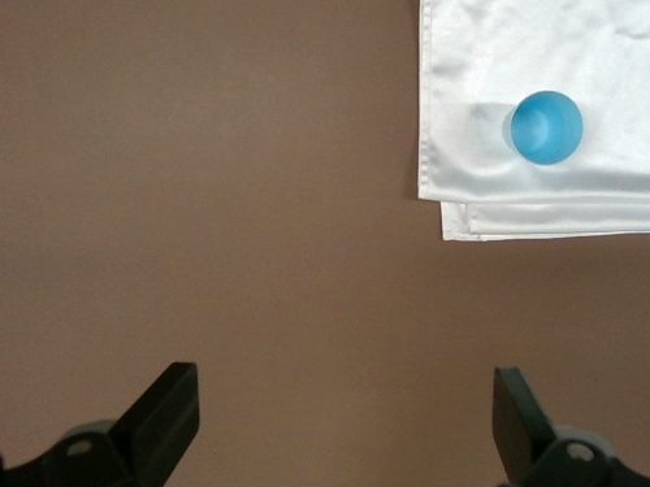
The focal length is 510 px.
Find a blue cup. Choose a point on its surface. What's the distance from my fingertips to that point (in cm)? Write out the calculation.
Where the fingertips would meet: pixel (346, 390), depth ≈ 16.4 cm
Blue cup: pixel (546, 126), depth ≈ 50.3 cm
Forward = object depth - fingertip depth = 50.3 - 16.4 = 33.9 cm
Right of the fingertips ≈ 17.8 cm
Down from the fingertips ≈ -13.6 cm
Total distance = √(forward² + right² + down²) = √(33.9² + 17.8² + (-13.6)²) = 40.6 cm
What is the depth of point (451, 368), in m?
0.627
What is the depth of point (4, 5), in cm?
59.2
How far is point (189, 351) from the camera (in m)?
0.632
